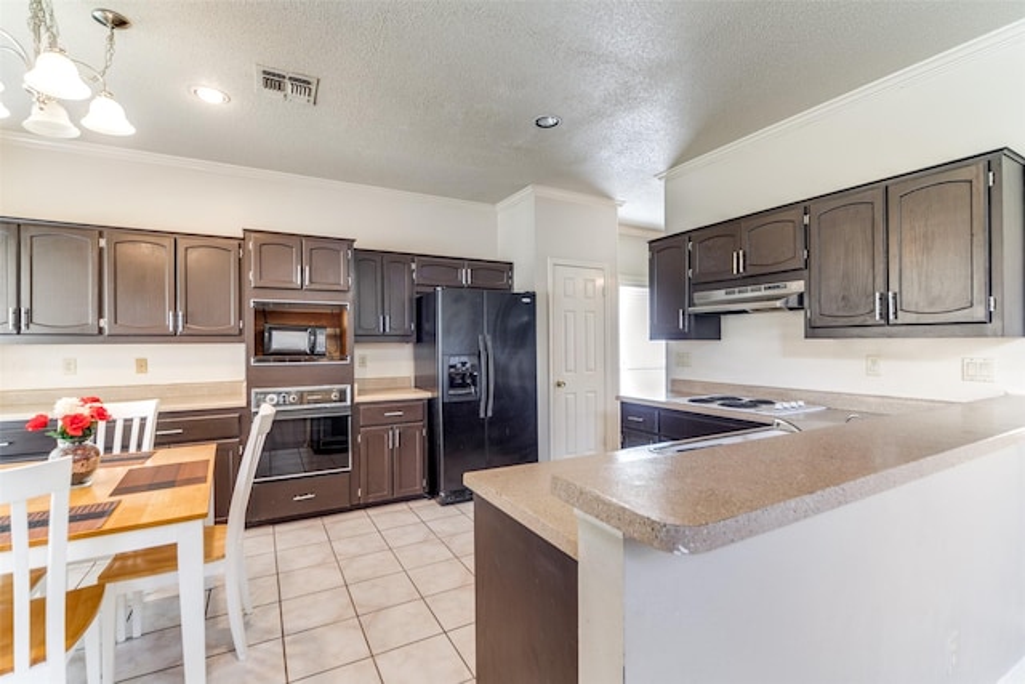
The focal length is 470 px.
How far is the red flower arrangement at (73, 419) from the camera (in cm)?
173.0
